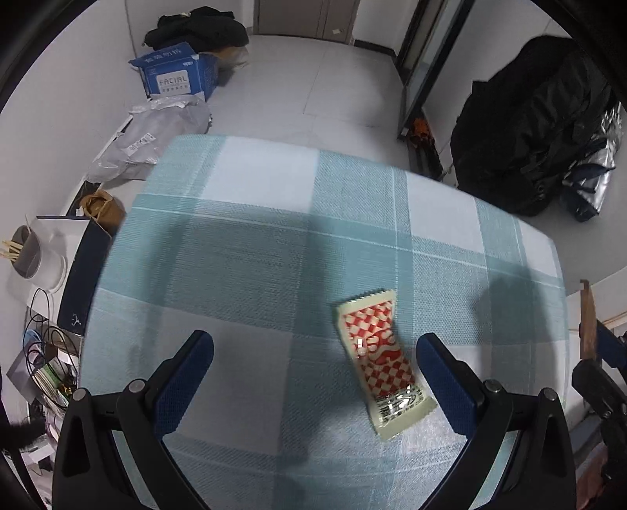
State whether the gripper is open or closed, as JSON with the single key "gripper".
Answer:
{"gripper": "open"}
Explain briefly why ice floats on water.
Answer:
Ice floats because it is less dense than liquid water.
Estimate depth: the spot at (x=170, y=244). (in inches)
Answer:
The camera is 5.2 inches from the spot at (x=170, y=244).
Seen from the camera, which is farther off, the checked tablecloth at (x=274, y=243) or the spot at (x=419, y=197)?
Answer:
Looks like the spot at (x=419, y=197).
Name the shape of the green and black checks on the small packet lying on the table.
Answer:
The checks are red and white.
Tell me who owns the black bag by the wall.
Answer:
I can't tell from the photo who owns the black bag.
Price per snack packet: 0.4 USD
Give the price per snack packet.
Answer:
0.4 USD
